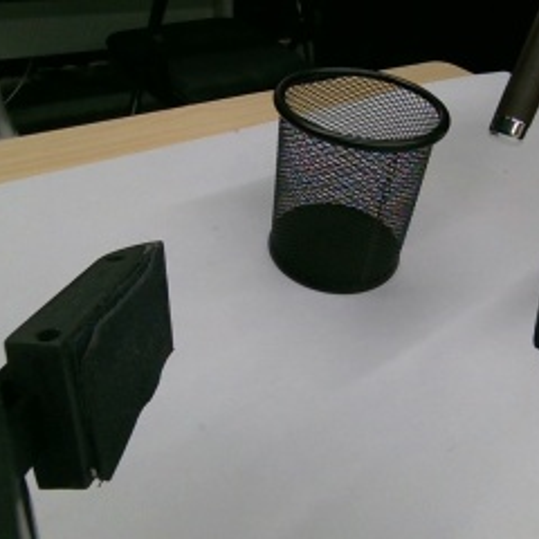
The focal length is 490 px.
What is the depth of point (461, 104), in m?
0.515
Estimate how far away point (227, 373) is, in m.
0.235
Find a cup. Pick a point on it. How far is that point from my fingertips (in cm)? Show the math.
Where the fingertips would meet: pixel (366, 278), depth ≈ 11.2 cm
Cup: pixel (364, 122), depth ≈ 29.3 cm
Forward = object depth − fingertip depth = 29.3 − 11.2 = 18.1 cm
Right of the fingertips ≈ 1.5 cm
Down from the fingertips ≈ -9.1 cm
Total distance = √(forward² + right² + down²) = √(18.1² + 1.5² + (-9.1)²) = 20.3 cm
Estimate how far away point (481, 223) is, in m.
0.356
